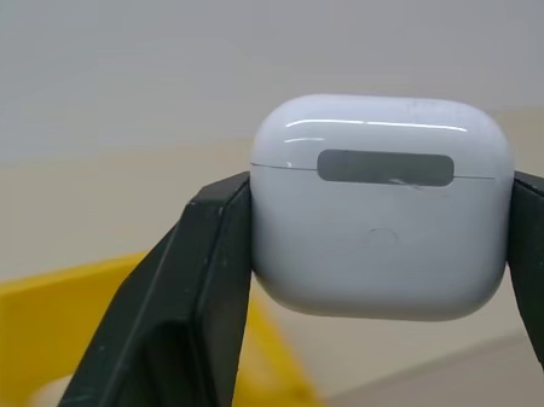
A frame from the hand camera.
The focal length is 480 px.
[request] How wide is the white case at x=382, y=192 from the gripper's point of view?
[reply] 47 millimeters
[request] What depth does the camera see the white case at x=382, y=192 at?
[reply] 86 millimeters
